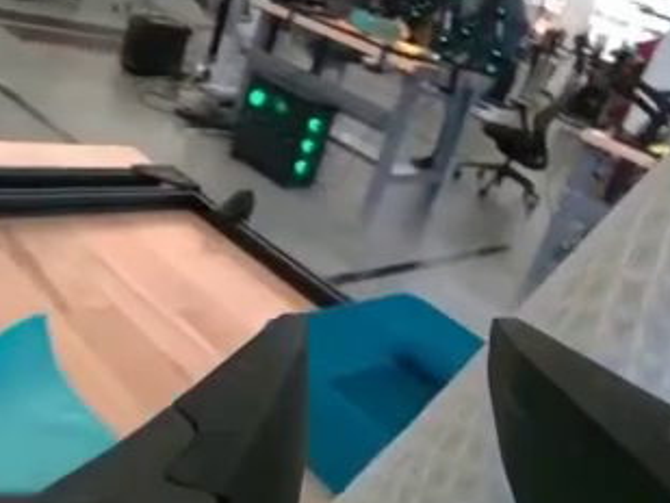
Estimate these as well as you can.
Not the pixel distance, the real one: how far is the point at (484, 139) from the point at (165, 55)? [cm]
211 cm
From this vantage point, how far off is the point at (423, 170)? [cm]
423 cm
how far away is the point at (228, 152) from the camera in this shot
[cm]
354 cm
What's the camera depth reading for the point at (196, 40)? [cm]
429 cm
